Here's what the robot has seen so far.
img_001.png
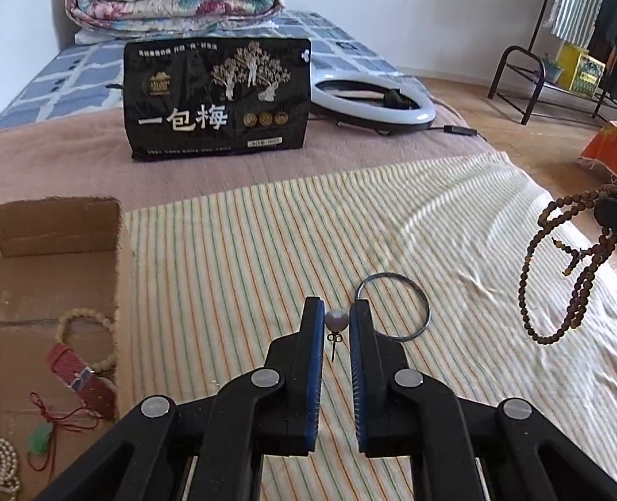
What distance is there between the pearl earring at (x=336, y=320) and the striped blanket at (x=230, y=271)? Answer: 19.2 centimetres
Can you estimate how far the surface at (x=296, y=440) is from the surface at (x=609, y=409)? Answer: 36.4 centimetres
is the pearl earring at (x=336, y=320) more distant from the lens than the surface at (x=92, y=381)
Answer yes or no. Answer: no
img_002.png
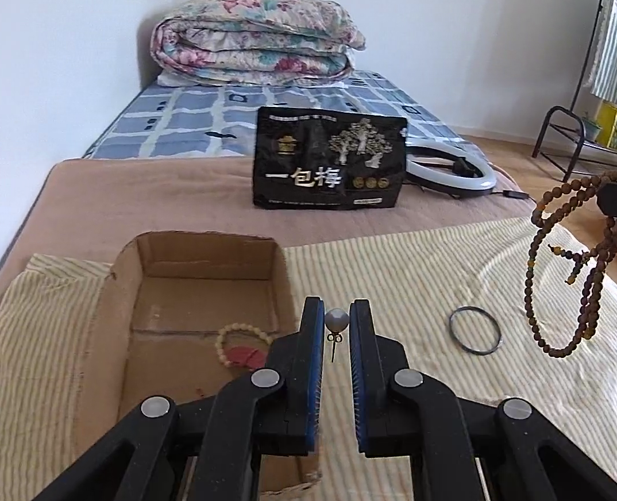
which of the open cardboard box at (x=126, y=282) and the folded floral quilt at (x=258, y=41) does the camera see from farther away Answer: the folded floral quilt
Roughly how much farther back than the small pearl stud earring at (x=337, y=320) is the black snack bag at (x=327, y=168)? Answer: 38.4 centimetres
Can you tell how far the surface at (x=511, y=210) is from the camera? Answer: 60.8 centimetres
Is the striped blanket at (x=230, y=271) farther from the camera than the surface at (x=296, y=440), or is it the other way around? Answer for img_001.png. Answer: the striped blanket at (x=230, y=271)
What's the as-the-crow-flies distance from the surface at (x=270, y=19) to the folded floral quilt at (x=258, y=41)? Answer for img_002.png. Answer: 9.4 centimetres
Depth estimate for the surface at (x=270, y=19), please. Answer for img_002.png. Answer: 95.8 centimetres
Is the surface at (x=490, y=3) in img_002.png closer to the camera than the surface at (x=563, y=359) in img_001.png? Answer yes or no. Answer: no
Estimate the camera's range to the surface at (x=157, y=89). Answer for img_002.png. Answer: 103.9 centimetres
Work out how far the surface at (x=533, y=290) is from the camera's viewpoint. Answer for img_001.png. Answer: 33.1 centimetres
